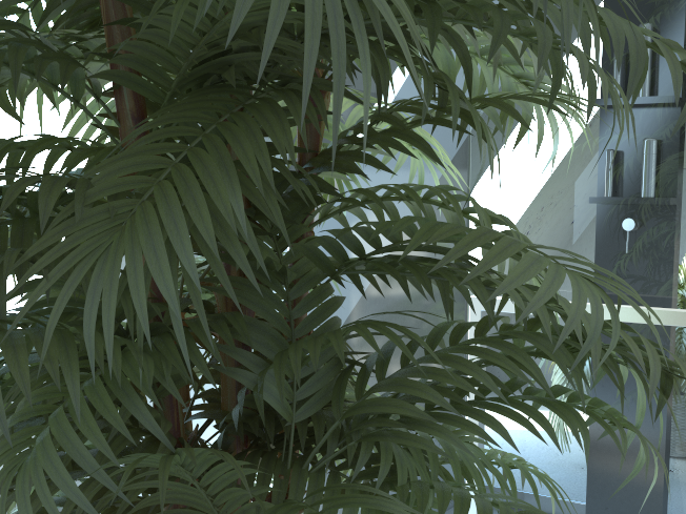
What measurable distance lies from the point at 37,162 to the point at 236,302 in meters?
1.69

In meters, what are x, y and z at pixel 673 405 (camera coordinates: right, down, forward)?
(0.68, 0.30, 1.85)

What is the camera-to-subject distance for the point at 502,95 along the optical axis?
960mm

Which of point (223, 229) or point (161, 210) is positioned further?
point (223, 229)

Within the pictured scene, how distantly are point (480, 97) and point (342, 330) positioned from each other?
281 millimetres

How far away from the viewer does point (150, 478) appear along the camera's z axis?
840 mm

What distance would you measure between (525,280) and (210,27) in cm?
33

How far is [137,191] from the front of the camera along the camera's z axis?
807 mm

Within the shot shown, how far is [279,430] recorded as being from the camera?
0.93 meters

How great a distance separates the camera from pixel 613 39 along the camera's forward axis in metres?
0.78

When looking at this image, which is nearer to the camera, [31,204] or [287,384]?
[31,204]

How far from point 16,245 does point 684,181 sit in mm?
1447

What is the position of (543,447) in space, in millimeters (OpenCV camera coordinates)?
(443, 422, 2022)

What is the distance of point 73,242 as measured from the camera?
65 cm

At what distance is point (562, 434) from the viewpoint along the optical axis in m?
1.99

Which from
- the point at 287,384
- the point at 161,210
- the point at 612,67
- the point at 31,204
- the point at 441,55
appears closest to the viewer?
the point at 161,210

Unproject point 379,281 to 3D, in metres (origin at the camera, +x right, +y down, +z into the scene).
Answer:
(0.09, 0.06, 2.25)

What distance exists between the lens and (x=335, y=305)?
92cm

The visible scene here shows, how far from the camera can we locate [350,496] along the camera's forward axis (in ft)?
2.51

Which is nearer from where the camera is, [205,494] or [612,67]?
[205,494]

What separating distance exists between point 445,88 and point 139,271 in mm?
364

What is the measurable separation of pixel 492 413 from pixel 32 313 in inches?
56.5

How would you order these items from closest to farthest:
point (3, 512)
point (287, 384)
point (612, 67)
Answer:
point (3, 512), point (287, 384), point (612, 67)
